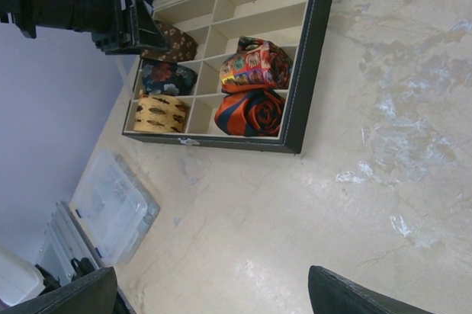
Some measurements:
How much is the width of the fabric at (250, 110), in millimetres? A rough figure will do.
Around 79 mm, I'd say.
